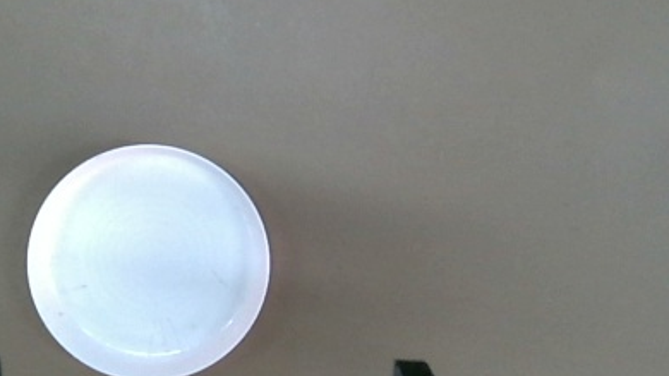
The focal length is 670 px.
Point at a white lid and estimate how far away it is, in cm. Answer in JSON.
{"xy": [146, 253], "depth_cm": 51.9}
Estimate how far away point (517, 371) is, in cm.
54.1
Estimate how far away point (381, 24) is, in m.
0.519
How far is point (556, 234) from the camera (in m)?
0.534
